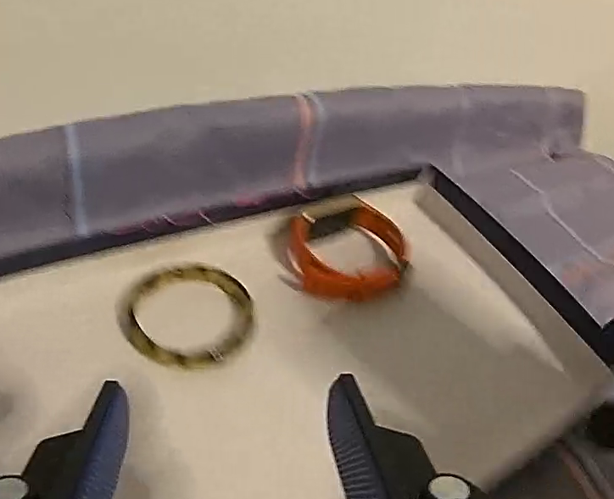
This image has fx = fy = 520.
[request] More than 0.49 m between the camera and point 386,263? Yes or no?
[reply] No.
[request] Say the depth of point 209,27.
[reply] 30.8 cm or so.
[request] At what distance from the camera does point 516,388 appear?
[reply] About 25.5 cm.
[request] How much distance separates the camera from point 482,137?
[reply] 48.5 cm.
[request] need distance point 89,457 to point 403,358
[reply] Somewhere around 19.6 cm.
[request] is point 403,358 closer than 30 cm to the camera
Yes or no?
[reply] Yes.
